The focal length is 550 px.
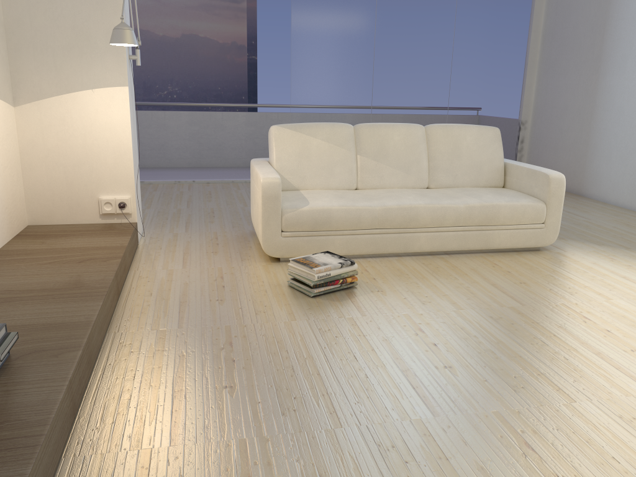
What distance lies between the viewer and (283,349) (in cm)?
240

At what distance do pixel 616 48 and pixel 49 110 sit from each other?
5327mm

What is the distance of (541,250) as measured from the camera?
4.01m

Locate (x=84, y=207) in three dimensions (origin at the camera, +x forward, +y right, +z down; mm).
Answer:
(3788, -1608, -216)

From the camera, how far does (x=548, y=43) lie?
6.70 meters

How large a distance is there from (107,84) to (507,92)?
5138mm

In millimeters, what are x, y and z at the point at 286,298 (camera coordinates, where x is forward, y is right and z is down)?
(2988, -170, 325)

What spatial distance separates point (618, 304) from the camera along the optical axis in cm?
301

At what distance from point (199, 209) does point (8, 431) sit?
3.65m

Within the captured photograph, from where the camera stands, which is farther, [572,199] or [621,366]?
[572,199]

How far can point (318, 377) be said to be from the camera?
217 cm

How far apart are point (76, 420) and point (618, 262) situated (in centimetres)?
348

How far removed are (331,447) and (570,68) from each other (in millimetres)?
5993

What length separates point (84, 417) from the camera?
188 cm

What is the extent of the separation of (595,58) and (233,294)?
5.03 metres

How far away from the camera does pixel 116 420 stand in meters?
1.87

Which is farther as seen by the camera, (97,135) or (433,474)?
(97,135)

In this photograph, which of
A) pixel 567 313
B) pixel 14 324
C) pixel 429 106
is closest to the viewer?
pixel 14 324

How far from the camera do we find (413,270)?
11.5 feet

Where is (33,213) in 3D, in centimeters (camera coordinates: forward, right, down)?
(373, -192, -17)

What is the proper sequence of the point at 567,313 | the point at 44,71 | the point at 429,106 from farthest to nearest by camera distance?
the point at 429,106 > the point at 44,71 > the point at 567,313

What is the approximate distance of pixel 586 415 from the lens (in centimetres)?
196

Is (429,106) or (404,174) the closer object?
(404,174)
